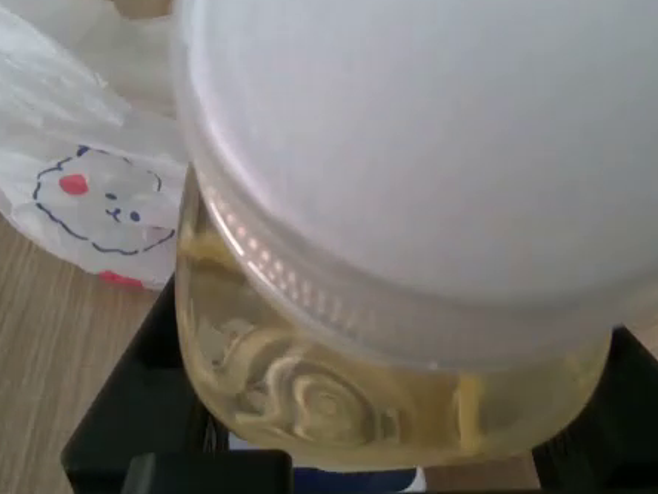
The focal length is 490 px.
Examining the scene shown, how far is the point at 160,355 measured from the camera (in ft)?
0.282

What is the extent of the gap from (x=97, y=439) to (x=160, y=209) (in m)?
0.183

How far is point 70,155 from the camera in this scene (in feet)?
0.736

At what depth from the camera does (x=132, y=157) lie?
22.3 centimetres

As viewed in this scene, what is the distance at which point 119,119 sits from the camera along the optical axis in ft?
0.691

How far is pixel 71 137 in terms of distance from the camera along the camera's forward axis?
0.219 meters

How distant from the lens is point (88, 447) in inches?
2.83

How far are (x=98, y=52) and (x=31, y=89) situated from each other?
0.321 ft

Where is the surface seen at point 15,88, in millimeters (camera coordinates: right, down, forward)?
(-143, -73, 215)

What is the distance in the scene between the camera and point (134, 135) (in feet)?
0.706

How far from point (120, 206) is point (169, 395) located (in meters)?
0.184

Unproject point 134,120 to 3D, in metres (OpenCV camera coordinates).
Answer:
(-0.087, -0.056, 0.211)

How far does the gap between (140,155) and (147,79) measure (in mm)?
123

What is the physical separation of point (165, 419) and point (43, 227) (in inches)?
8.56

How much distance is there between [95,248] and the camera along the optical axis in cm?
25.7

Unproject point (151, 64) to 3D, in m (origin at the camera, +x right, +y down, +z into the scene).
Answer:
(-0.119, -0.123, 0.320)

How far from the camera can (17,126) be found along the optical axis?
22.4cm
